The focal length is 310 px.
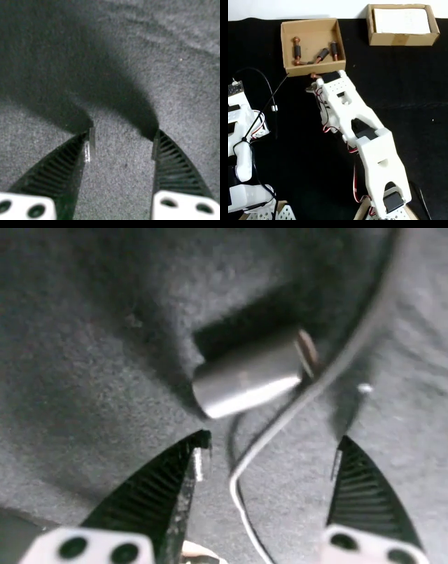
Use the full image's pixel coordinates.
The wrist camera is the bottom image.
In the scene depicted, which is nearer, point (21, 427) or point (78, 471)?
point (21, 427)

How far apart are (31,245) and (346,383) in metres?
0.10

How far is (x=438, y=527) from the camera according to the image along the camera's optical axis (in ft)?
0.53

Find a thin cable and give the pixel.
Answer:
[308,400]

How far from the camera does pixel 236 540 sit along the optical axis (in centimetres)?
22.1

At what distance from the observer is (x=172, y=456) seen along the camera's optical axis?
0.11 meters

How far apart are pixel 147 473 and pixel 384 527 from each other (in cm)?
6.9

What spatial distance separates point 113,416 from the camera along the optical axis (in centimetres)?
13.0

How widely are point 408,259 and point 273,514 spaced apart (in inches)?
5.85

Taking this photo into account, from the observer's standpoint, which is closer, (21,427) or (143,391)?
(143,391)

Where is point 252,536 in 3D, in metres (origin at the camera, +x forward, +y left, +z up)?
(0.207, -0.013, -0.092)

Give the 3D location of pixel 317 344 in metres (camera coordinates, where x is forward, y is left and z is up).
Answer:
(0.092, -0.025, 0.015)

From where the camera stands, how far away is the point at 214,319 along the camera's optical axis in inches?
3.53

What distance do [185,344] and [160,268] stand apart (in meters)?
0.02

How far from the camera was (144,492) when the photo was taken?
9.3 centimetres

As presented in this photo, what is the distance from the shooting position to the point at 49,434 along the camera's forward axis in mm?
149

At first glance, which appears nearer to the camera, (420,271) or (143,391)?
(420,271)

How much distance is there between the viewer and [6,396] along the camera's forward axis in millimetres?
131
